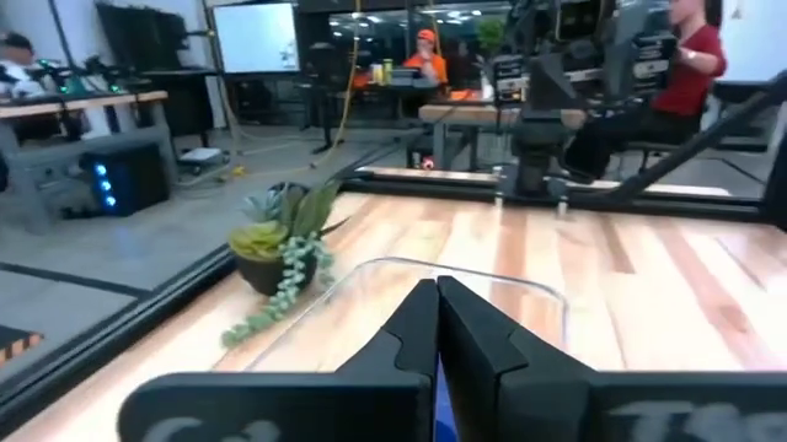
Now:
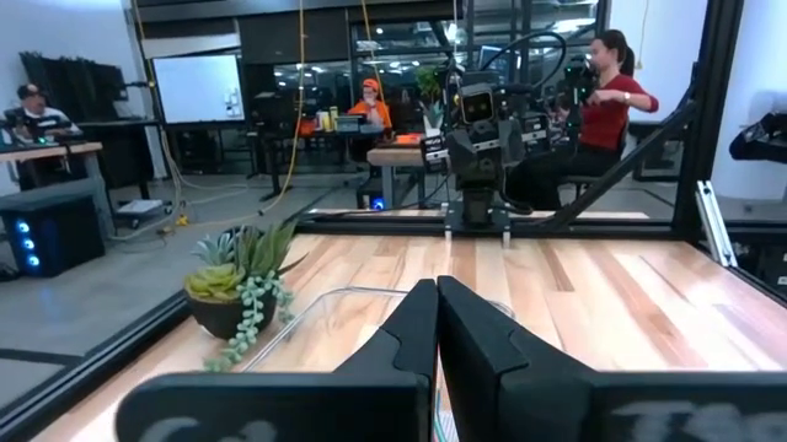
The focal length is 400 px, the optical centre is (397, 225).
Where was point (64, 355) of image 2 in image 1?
[135, 288]
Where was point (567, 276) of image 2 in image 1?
[628, 256]
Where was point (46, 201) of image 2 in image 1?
[118, 146]
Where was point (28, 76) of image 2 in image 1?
[102, 25]
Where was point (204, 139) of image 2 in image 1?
[261, 90]
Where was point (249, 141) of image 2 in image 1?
[303, 93]
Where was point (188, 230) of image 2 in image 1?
[244, 179]
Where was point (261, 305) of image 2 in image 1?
[302, 265]
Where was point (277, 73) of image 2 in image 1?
[332, 22]
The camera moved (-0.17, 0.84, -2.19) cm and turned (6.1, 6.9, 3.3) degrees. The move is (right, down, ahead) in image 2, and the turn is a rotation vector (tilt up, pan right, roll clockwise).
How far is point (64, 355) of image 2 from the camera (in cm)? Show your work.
Match in image 1: (135, 288)
Lens distortion: small
With the camera's turn undone = (135, 288) rotated by (-6.1, -6.9, -3.3) degrees = (57, 359)
Shift in x = 57 - 64 = -7 px, too small to triangulate
Depth by eye ≈ 177.7 cm
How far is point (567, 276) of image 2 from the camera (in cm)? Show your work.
Match in image 1: (628, 256)
Lens distortion: small
With the camera's turn undone = (628, 256) rotated by (-6.1, -6.9, -3.3) degrees = (572, 285)
Shift in y = 285 - 276 = 9 px, too small to triangulate
Depth by eye ≈ 56.1 cm
